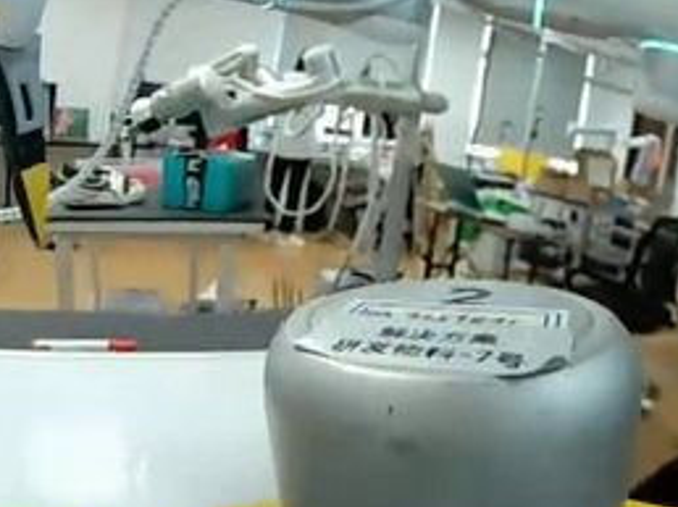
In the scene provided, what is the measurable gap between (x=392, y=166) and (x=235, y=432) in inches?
77.74

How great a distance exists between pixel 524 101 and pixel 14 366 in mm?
5042

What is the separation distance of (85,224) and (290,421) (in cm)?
151.5

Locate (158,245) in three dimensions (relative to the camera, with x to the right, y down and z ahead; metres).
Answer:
(-1.361, -0.062, 4.036)

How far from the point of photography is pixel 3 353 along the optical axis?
59.3cm

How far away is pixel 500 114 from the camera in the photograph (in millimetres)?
4927

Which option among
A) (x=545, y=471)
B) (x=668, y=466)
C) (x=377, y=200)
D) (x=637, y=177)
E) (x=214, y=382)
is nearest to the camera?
(x=545, y=471)

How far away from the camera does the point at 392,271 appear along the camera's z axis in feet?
8.139

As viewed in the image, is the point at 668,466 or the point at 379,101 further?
the point at 379,101

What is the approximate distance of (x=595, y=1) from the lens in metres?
0.581

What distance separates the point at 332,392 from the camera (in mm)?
62

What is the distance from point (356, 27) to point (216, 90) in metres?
1.055

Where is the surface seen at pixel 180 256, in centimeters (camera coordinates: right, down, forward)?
(-112.6, 1.4, 381.6)

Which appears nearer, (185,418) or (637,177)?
(185,418)

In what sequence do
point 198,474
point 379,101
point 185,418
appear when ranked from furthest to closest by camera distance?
point 379,101
point 185,418
point 198,474

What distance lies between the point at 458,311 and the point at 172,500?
40.9 centimetres

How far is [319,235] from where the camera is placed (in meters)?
4.818

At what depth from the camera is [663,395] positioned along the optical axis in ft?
7.754

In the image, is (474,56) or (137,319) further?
(474,56)

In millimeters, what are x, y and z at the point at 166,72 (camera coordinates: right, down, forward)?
(-1628, -1620, 4744)

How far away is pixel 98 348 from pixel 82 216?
3.038ft

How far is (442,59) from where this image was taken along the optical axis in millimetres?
4964

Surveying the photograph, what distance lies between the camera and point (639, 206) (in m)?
4.108
